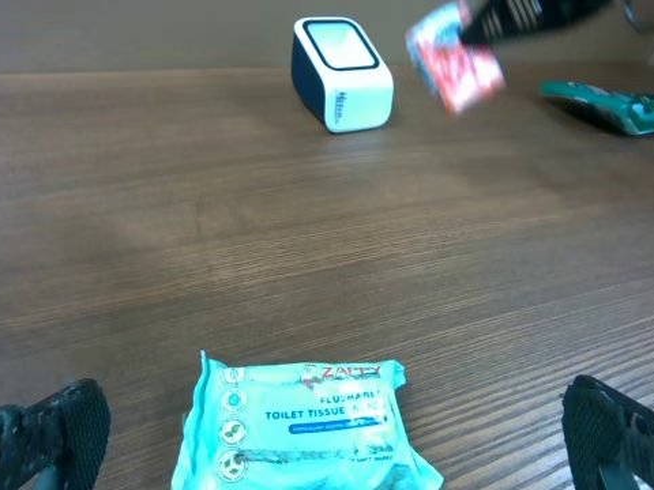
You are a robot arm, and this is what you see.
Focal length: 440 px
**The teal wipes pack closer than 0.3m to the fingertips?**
yes

